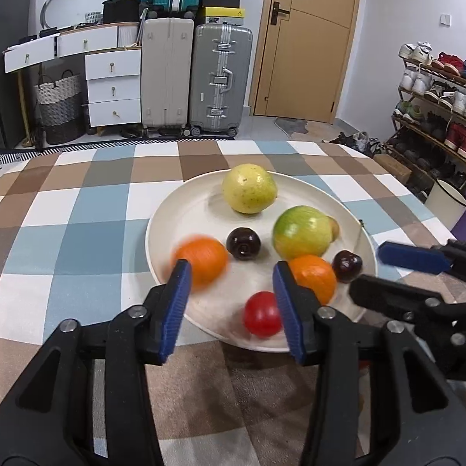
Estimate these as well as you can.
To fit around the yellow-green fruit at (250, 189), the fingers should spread 0.047 m.
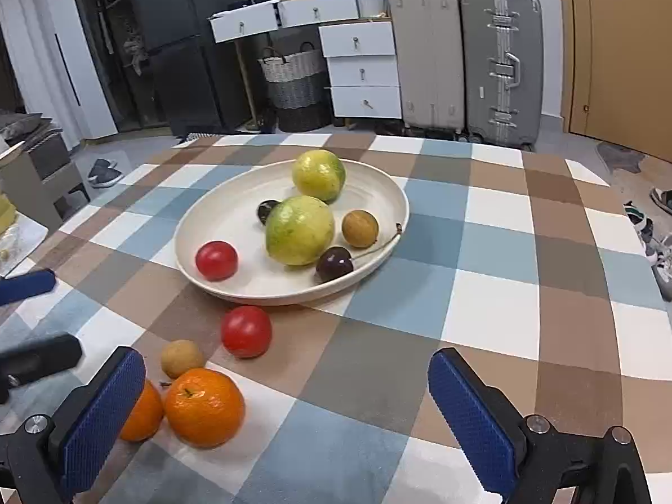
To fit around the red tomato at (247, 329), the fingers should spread 0.030 m.
